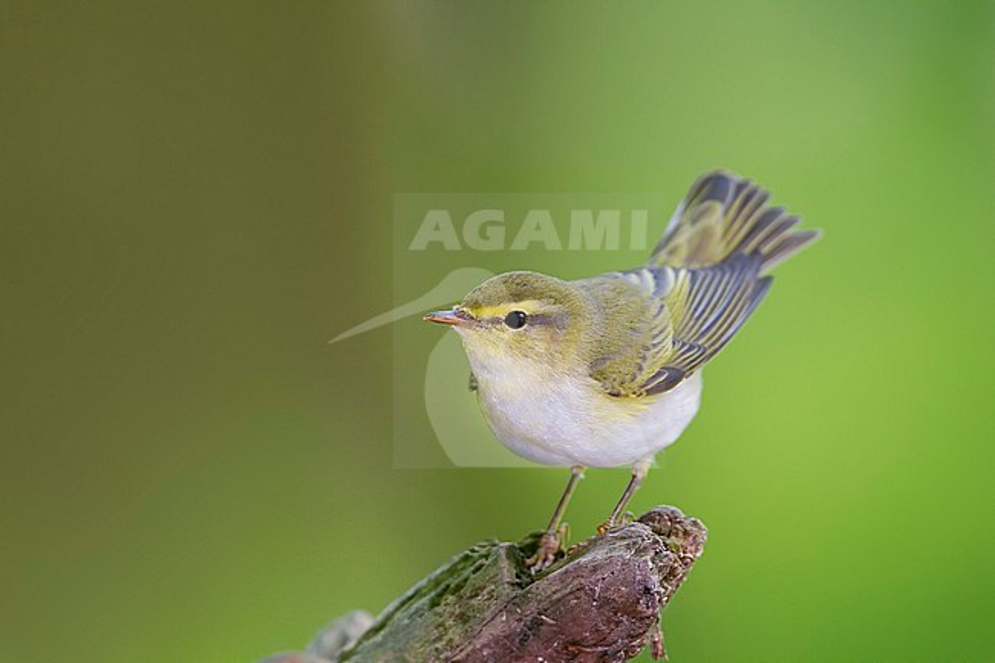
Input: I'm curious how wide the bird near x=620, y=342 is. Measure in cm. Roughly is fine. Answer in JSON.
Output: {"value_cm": 4}
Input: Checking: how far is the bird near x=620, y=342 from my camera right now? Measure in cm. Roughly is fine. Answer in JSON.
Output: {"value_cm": 30}
